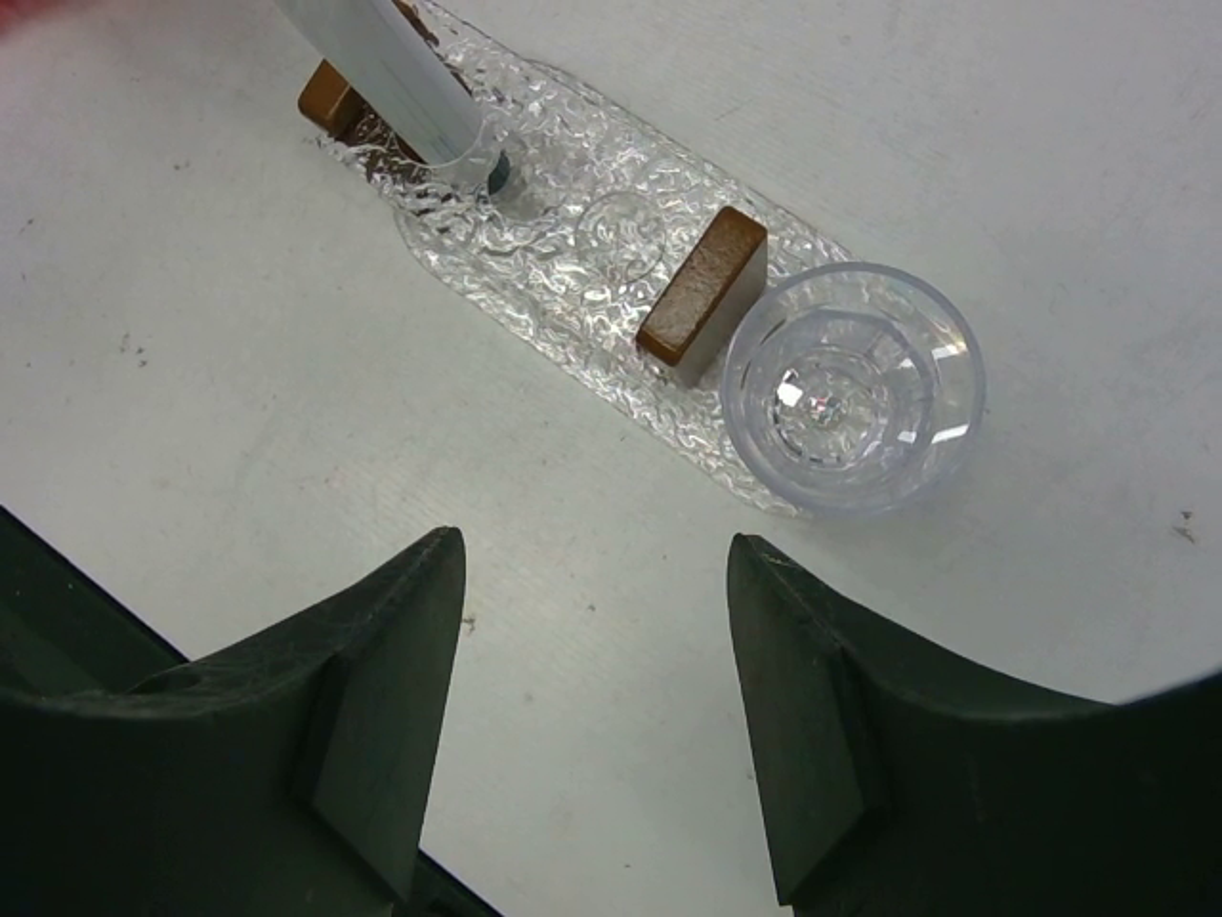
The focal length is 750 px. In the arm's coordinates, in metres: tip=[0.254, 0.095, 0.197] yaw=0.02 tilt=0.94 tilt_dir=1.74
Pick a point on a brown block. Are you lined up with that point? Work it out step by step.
Brown block: at (718, 281)
Spot straight below the gripper: (680, 523)
Error right in the image ≈ 0.021 m
Error up in the image ≈ 0.087 m
Image right, in the arm's axes = (cos(yaw), sin(yaw)) = (cos(0.02), sin(0.02)) = (1.000, 0.020)
Image up, in the arm's axes = (-sin(yaw), cos(yaw)) = (-0.020, 1.000)
Move = error right × image right + error up × image up = 0.021 × (1.000, 0.020) + 0.087 × (-0.020, 1.000) = (0.019, 0.087) m
Goal = tip + move = (0.254, 0.095) + (0.019, 0.087) = (0.273, 0.182) m
Length of the move = √(0.019² + 0.087²) = 0.089 m
Lined up (within 0.02 m)? 0.089 ≥ 0.02, so no
